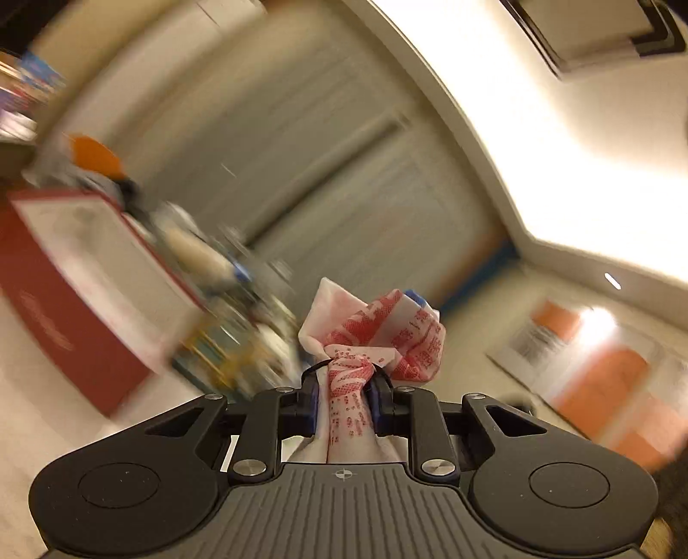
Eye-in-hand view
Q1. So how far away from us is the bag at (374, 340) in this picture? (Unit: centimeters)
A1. About 13 cm.

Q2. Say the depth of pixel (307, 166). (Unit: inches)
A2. About 85 in.

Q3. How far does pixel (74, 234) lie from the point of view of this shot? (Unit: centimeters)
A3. 38 cm.

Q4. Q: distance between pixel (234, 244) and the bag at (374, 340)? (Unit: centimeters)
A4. Estimated: 101 cm.

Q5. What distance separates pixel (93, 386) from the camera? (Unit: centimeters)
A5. It's roughly 26 cm from the lens.

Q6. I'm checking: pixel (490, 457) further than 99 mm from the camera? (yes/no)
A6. No

